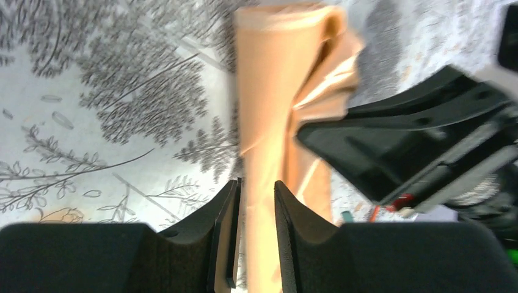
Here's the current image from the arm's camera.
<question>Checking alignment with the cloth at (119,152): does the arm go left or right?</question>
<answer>left</answer>
